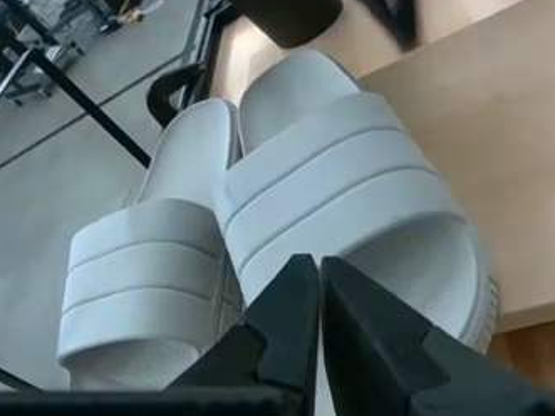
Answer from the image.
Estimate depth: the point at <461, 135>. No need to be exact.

28 cm

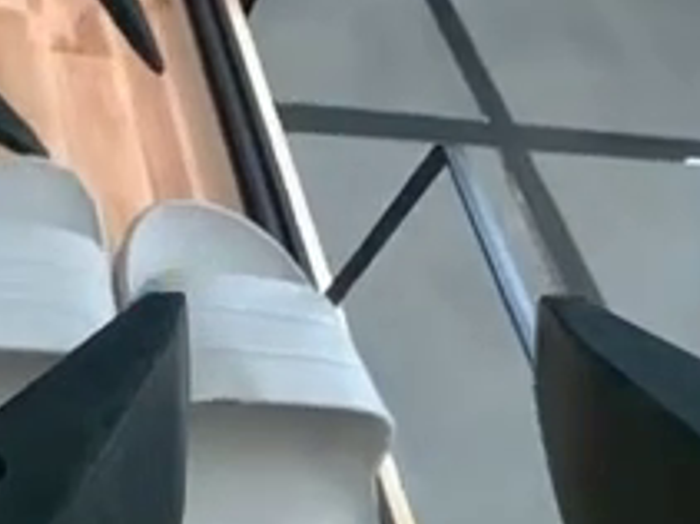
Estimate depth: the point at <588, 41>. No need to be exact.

260 cm

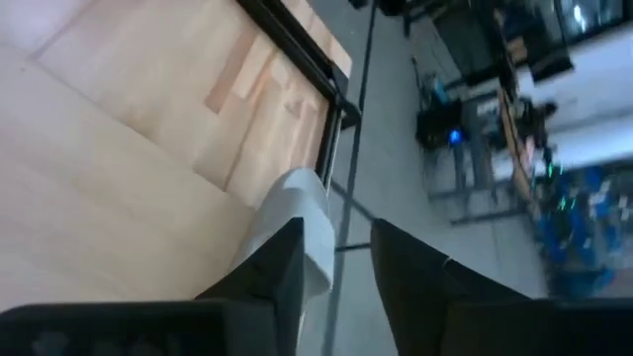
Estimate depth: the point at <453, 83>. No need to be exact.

428 cm

